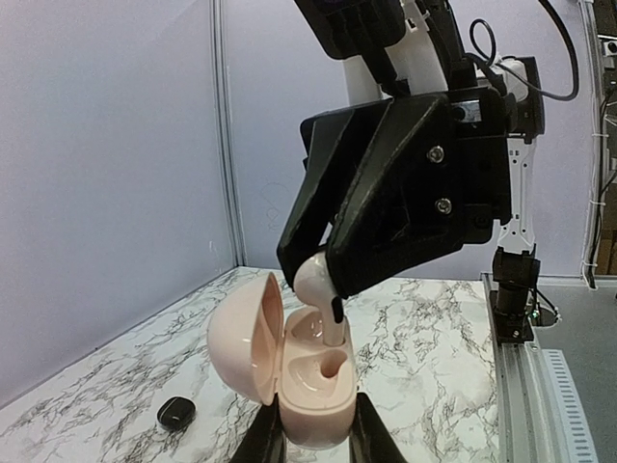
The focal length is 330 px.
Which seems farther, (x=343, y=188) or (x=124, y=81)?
(x=124, y=81)

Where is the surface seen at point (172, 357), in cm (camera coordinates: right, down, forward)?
(-25.7, 21.5, 52.2)

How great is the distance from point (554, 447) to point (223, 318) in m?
0.411

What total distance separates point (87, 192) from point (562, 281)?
110.1cm

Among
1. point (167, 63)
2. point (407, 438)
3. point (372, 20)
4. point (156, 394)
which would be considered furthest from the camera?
point (167, 63)

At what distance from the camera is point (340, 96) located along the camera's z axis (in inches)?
30.95

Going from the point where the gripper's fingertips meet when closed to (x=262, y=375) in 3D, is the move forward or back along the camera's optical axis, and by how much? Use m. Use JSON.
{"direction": "back", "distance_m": 0.020}

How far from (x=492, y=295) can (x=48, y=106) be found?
98.8cm

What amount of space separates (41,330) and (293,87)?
838 millimetres

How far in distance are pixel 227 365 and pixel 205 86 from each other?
97.3cm

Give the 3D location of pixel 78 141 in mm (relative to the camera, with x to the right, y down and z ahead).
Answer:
(-482, -198, 525)

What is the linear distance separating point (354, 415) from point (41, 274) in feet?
2.138

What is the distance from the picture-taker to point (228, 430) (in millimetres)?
358

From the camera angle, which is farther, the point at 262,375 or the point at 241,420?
the point at 241,420

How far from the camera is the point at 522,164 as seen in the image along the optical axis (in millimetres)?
420

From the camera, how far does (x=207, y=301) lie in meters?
0.754

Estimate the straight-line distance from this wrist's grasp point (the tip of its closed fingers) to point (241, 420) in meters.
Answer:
0.353

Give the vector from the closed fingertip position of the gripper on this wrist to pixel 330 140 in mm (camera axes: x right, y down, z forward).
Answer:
(5, -91, 28)

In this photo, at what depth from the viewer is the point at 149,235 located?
720mm

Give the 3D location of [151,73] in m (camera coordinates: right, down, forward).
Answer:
(-0.409, -0.413, 0.677)

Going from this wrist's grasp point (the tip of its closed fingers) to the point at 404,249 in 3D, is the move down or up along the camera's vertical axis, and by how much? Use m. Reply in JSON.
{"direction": "up", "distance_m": 0.049}

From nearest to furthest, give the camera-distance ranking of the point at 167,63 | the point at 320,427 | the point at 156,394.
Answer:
1. the point at 320,427
2. the point at 156,394
3. the point at 167,63

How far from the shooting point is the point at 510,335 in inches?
18.75

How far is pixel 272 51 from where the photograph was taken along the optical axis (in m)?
0.823

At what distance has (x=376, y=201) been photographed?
91 mm

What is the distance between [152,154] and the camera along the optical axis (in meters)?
0.713

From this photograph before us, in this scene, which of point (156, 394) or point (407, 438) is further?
point (156, 394)
